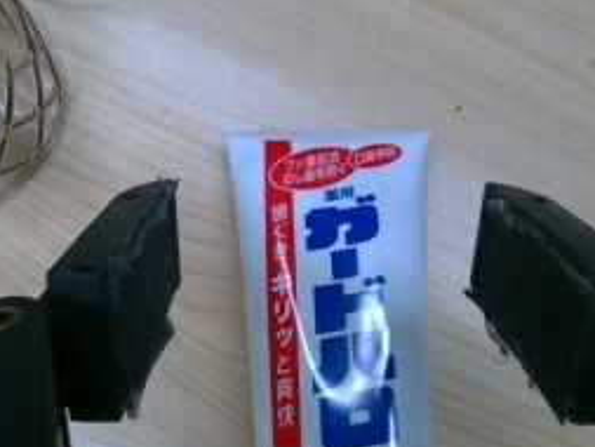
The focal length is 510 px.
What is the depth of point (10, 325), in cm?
6.4
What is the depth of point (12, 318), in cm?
6.6
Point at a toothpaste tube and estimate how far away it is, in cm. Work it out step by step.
Location: (330, 187)
Endpoints: (246, 308), (423, 306)
Size in pixels = √((423 - 246)² + (308 - 306)²) = 177 px
Physical size ≈ 4.4 cm
Distance = focal length × physical size / size in pixels = 510 × 4.4 / 177 = 12.7 cm
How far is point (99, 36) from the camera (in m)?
0.168
